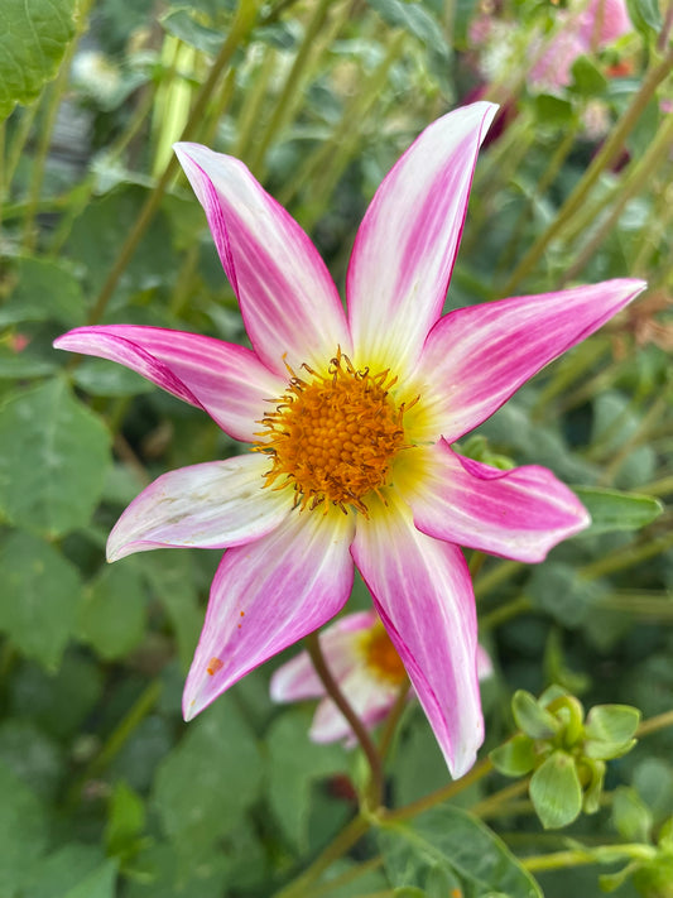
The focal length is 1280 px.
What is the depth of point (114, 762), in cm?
31.3
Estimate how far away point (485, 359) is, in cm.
19.1
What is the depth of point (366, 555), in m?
0.203
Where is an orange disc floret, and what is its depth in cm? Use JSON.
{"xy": [333, 435], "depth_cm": 21.2}
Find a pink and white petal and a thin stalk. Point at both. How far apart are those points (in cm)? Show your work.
Pink and white petal: pixel (427, 622), depth ≈ 19.0 cm
Thin stalk: pixel (352, 721), depth ≈ 21.1 cm
Gap in the image plane ≈ 2.2 cm
Depth gap = 21.1 - 19.0 = 2.1 cm
Total distance = √(gap in the image plane² + depth gap²) = √(2.2² + 2.1²) = 3.0 cm
